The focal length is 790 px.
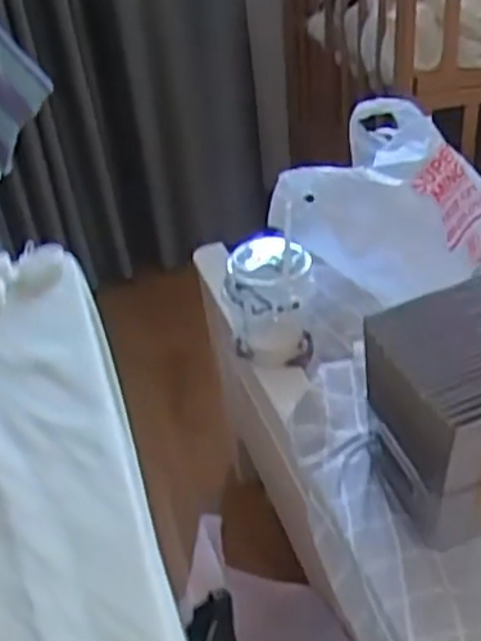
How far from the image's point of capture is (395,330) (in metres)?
0.684

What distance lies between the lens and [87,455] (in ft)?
1.147

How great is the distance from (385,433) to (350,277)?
1.031 feet

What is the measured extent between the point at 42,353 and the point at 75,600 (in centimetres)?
16.0

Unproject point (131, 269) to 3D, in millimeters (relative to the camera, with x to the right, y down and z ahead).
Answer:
(-273, -128, 1992)

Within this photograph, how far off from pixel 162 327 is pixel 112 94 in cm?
55.2

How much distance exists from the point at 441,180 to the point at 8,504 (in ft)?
2.490

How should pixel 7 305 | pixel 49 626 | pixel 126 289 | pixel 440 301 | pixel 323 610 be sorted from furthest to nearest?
pixel 126 289, pixel 323 610, pixel 440 301, pixel 7 305, pixel 49 626

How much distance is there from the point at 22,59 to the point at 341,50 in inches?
37.98

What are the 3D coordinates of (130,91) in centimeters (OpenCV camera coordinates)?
(-25.6, -53.3, 183.8)

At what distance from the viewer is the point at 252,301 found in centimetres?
86.8

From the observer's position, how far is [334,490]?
0.771 metres

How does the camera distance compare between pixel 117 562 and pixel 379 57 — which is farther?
pixel 379 57

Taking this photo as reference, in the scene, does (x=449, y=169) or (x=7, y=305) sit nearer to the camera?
(x=7, y=305)

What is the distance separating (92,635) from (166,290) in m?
1.704

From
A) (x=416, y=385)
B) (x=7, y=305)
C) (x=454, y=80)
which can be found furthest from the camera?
(x=454, y=80)

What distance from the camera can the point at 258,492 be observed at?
127.5cm

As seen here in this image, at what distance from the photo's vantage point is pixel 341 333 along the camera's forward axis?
0.957 meters

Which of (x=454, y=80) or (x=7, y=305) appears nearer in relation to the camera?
(x=7, y=305)

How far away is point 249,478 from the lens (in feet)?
4.297

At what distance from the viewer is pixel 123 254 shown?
1992mm

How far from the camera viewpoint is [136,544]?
30.9cm

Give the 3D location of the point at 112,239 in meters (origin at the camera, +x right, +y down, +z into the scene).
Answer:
(-0.317, -0.202, 1.966)
